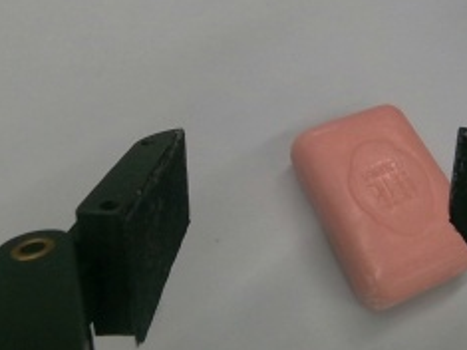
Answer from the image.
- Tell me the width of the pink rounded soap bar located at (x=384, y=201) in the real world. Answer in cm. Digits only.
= 5.3
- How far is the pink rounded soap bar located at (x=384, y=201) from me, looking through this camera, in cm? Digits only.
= 16.7
